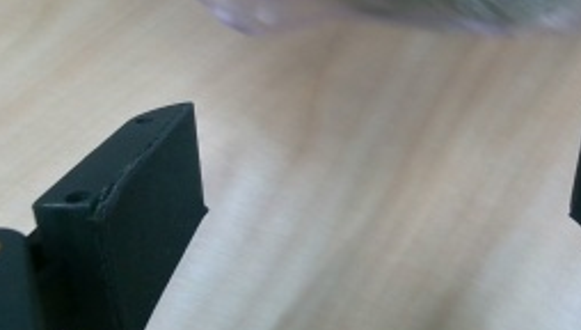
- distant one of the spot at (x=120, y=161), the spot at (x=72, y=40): the spot at (x=72, y=40)
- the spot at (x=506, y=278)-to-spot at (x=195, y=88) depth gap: 0.040 m
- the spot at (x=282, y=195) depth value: 0.151 m
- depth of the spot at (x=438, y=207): 0.144 m
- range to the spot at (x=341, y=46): 0.175 m
